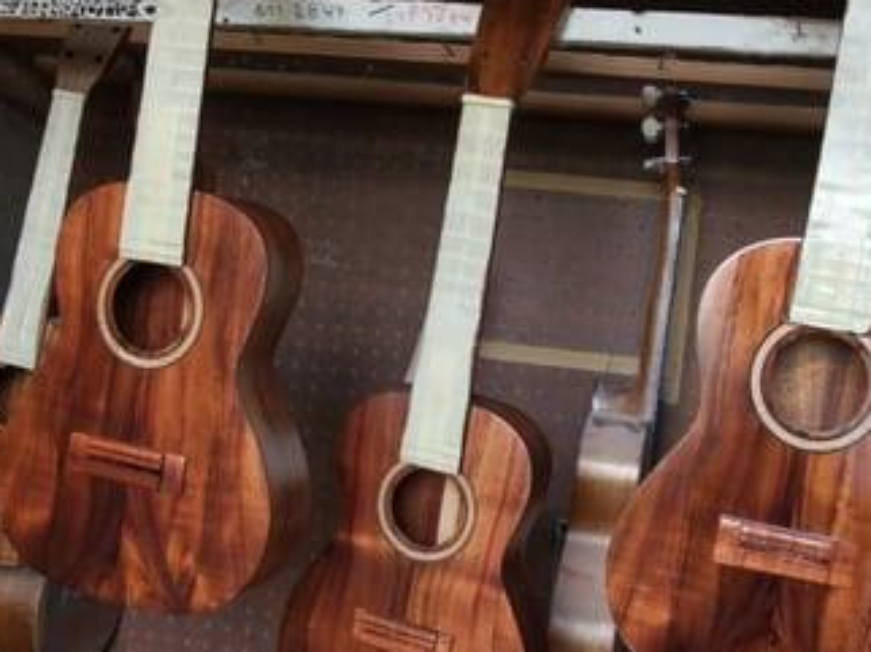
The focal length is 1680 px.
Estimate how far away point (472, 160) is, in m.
1.219
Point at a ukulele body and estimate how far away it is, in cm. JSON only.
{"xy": [799, 518], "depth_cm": 106.6}
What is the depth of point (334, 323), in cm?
157.1
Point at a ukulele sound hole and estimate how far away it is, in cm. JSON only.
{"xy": [818, 388], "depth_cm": 111.0}
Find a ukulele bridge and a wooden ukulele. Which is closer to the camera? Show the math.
Ukulele bridge: at (783, 553), depth ~ 106.3 cm
Wooden ukulele: at (436, 482), depth ~ 123.7 cm
Compare the depths: 106.3 < 123.7
Closer to the camera: ukulele bridge
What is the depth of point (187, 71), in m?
1.191
